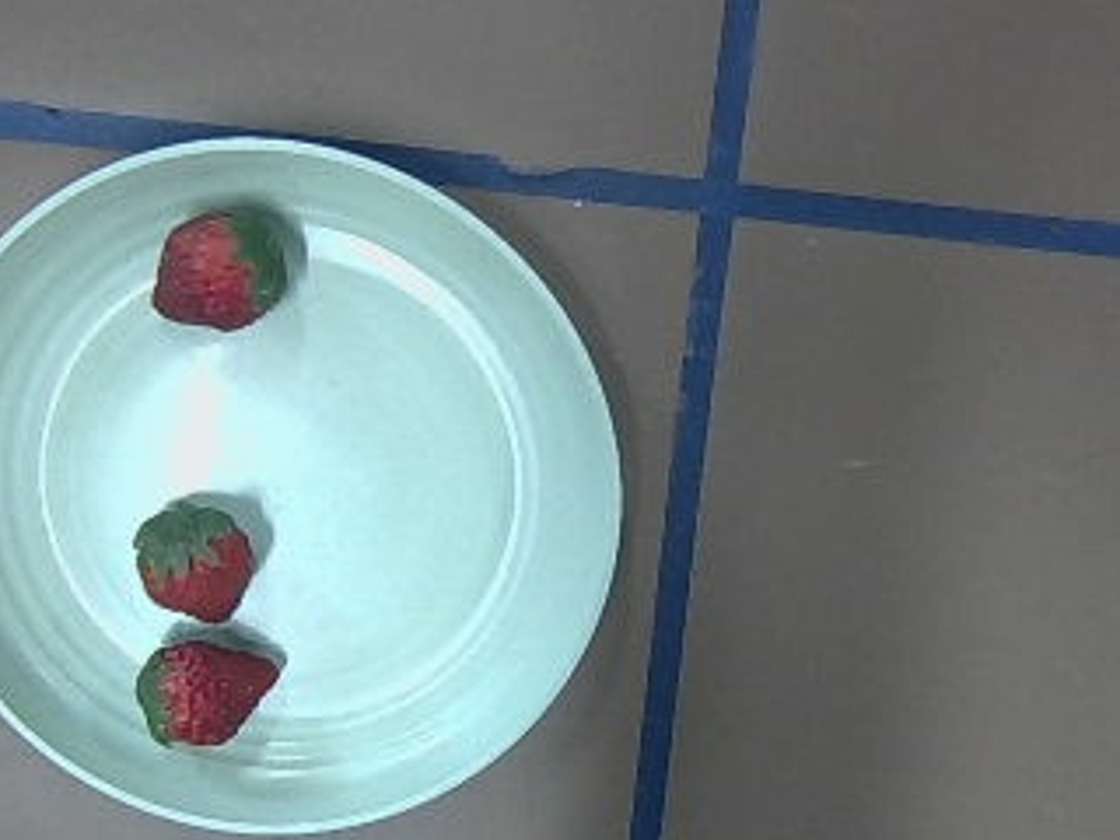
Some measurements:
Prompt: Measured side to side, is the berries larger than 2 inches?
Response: no

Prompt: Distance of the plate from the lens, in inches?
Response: 18.8

